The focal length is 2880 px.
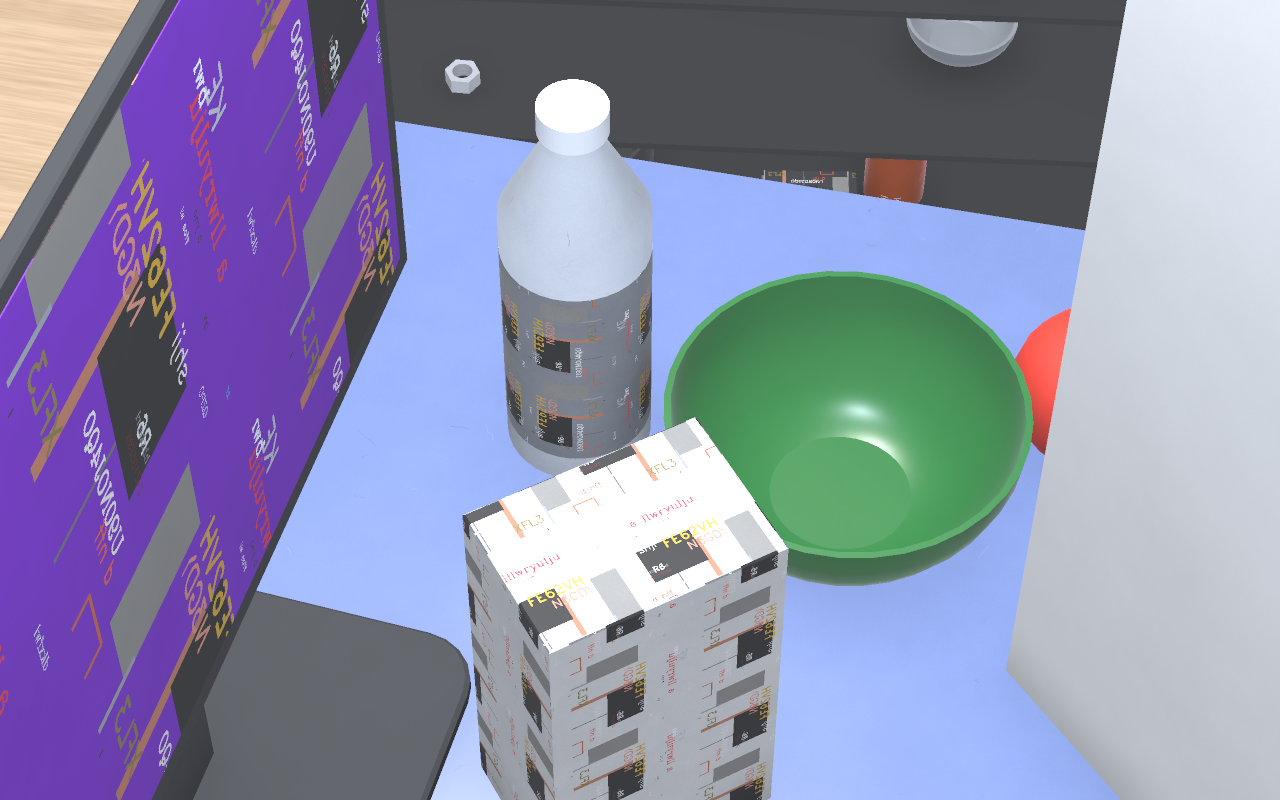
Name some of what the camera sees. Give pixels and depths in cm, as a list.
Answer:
- bottle [575,288]: 118.5 cm
- bowl [858,419]: 129.8 cm

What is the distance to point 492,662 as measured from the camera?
1100mm

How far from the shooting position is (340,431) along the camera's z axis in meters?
1.301

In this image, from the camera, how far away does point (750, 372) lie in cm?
128.9

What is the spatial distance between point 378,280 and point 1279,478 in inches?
16.72

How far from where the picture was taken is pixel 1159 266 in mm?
976

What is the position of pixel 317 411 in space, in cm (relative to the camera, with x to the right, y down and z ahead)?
(-13.2, 0.5, 118.3)

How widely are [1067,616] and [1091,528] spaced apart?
0.204 feet

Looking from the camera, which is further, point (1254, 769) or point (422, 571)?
point (422, 571)

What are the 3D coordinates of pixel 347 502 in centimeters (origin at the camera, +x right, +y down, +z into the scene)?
(-13.0, 4.5, 127.6)

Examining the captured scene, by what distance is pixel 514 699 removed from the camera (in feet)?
3.576

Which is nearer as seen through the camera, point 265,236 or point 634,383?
point 265,236

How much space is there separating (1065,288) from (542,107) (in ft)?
1.063

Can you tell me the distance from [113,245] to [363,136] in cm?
25.5

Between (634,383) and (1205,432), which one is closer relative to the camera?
(1205,432)

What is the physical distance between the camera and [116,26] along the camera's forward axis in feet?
8.829

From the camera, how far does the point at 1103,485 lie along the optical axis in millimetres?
1076

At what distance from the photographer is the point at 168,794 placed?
113.4 cm
